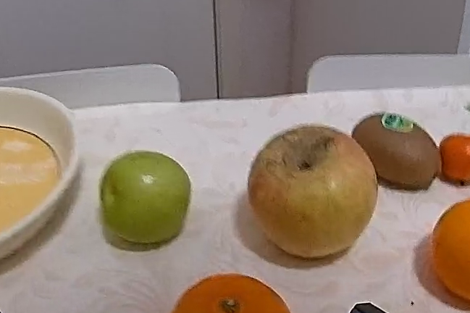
Question: Tell me whether the green apple located at (144, 195) is left or right of the kiwi in the image.
Answer: left

Question: Compared to the large yellowish apple located at (312, 189), does the kiwi lie to the left or the right in this wrist-camera image?
Answer: right

Question: With the gripper camera view in mind, would the green apple located at (144, 195) be wider than 4 inches?
Answer: nope

